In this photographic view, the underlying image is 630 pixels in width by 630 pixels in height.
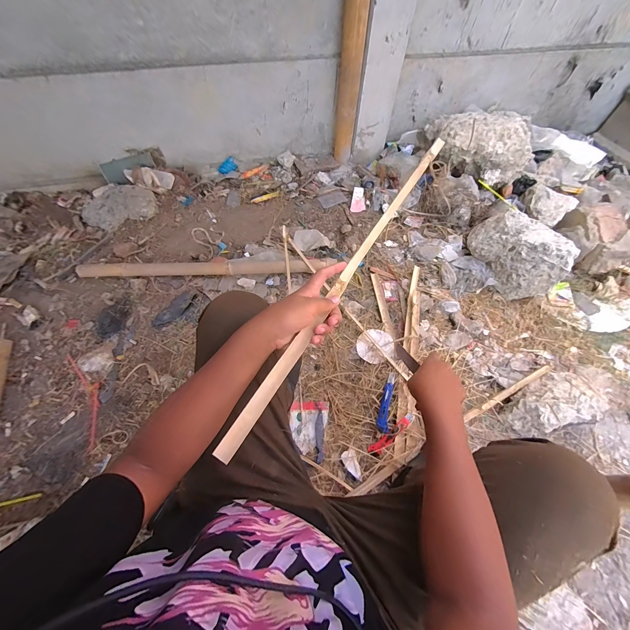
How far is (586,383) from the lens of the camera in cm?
83.1

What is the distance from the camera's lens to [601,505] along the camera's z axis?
0.999 feet

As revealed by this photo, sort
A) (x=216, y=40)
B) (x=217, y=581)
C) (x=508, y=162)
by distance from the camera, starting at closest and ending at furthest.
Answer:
(x=217, y=581)
(x=216, y=40)
(x=508, y=162)

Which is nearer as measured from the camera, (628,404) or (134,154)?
(628,404)

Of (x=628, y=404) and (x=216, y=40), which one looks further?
(x=216, y=40)

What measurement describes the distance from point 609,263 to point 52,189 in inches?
93.96

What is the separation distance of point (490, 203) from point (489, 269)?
1.180 ft

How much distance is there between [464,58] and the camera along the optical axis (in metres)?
1.189

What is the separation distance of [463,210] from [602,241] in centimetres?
48.9

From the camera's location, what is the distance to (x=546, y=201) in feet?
3.645

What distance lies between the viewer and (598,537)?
0.979 feet

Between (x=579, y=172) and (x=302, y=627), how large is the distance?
6.158 ft

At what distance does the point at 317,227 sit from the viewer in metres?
1.248

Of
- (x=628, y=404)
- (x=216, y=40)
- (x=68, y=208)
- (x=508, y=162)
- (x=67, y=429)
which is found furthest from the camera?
(x=68, y=208)

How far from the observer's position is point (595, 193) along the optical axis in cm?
120.7

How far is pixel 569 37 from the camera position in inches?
46.20

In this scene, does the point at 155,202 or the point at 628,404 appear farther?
the point at 155,202

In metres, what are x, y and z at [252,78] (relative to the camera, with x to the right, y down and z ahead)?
(-0.256, -0.975, 1.131)

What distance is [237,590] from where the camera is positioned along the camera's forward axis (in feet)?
0.725

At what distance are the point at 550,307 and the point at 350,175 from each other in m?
1.043

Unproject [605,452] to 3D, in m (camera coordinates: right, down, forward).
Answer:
(0.853, 0.403, 0.806)

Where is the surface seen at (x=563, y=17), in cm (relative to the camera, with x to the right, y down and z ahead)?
(100.8, -120.5, 111.3)

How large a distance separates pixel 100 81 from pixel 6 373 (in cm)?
111.2
